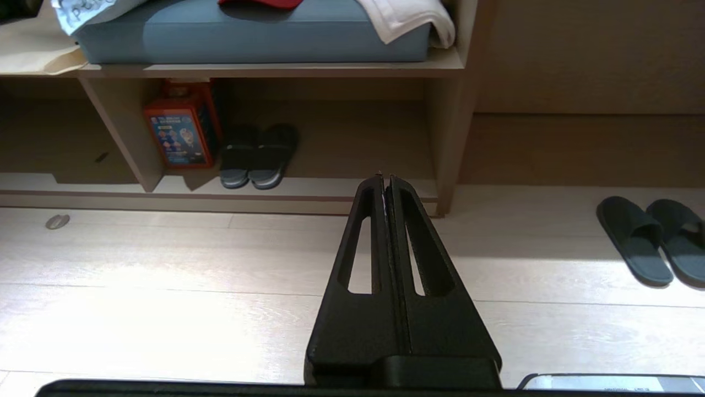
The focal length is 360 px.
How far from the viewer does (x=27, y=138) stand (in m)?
1.177

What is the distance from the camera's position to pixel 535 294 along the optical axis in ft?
2.700

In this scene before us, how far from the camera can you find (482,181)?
1083 millimetres

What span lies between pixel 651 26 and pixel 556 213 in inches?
26.58

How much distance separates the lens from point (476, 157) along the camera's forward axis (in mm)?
1160

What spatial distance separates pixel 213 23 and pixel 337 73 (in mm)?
254

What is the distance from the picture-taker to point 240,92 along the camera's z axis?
1300 millimetres

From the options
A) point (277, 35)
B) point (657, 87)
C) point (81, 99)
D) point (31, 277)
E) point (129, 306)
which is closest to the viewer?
point (277, 35)

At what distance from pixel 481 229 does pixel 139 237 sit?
0.924 metres

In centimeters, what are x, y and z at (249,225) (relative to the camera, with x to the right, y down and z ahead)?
(-28.6, 6.5, 99.1)

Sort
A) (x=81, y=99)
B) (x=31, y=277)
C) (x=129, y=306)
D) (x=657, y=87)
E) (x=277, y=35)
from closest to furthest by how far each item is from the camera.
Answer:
(x=277, y=35) < (x=129, y=306) < (x=31, y=277) < (x=657, y=87) < (x=81, y=99)

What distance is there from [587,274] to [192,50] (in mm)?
1015

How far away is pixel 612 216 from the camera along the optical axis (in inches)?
37.26

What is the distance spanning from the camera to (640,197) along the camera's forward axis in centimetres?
101.8

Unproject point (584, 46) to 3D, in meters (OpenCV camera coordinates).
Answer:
(0.743, -0.501, 1.142)

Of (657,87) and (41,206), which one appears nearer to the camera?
(41,206)

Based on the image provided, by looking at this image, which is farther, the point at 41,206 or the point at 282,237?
the point at 41,206

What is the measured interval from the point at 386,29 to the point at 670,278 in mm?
853

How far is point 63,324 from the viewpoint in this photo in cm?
80.3

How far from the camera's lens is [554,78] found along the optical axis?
4.003ft

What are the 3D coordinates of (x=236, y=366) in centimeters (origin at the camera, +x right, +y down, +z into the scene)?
(-23.9, 33.6, 73.0)

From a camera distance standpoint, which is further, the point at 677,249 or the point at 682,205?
the point at 682,205

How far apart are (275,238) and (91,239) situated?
508 millimetres
